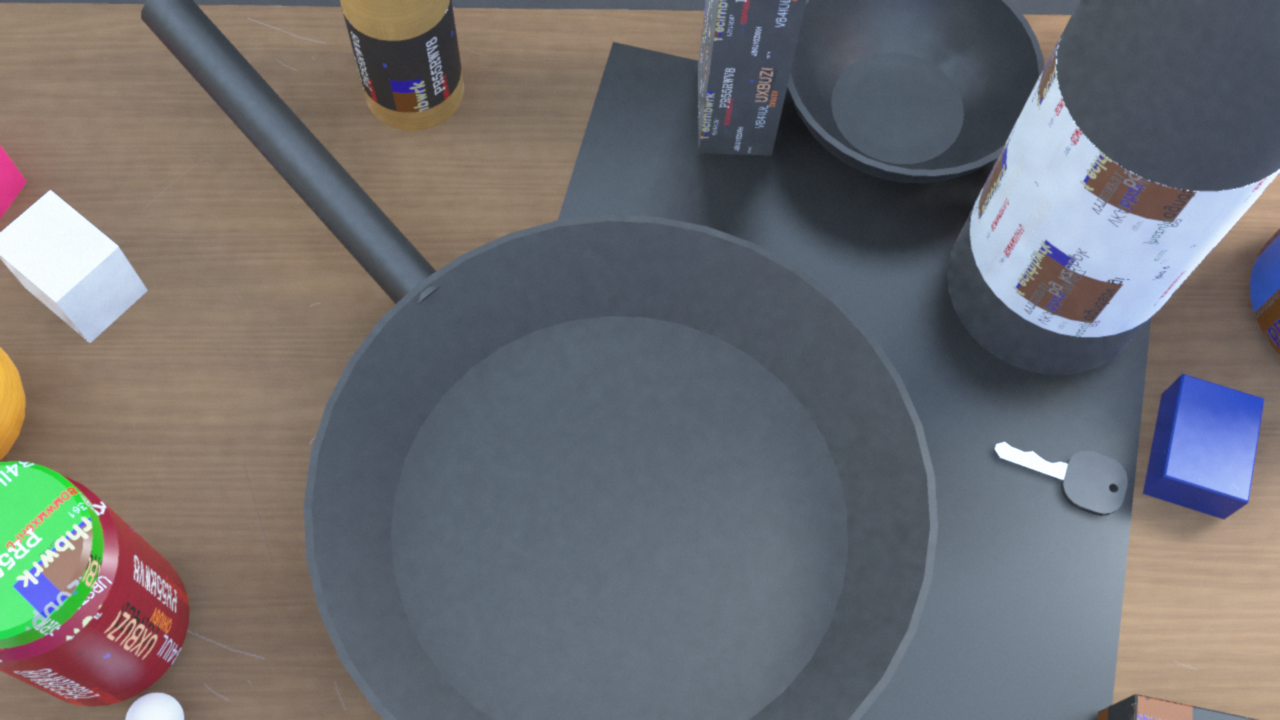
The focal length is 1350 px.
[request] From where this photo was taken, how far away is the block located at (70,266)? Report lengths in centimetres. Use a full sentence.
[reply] The range from the camera to the block located at (70,266) is 55.0 centimetres.
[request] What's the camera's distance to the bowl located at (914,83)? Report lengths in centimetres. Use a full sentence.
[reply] The camera's distance to the bowl located at (914,83) comes out to 64.3 centimetres.
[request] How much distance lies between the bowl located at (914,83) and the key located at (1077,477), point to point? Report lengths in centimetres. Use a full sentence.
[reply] Measured in 3D, the distance from the bowl located at (914,83) to the key located at (1077,477) is 20.3 centimetres.
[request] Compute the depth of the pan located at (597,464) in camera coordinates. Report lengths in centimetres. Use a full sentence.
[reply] The pan located at (597,464) lies at roughly 56.1 centimetres from the camera.
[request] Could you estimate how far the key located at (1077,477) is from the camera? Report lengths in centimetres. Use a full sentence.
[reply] The distance from the camera to the key located at (1077,477) is 56.6 centimetres.
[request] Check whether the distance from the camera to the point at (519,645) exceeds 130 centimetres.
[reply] No.
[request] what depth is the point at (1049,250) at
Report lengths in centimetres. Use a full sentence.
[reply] Along the camera's viewing axis, the point at (1049,250) is 50.9 centimetres out.
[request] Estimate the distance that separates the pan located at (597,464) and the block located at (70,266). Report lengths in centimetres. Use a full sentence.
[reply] Between the pan located at (597,464) and the block located at (70,266), the distance is 22.9 centimetres.
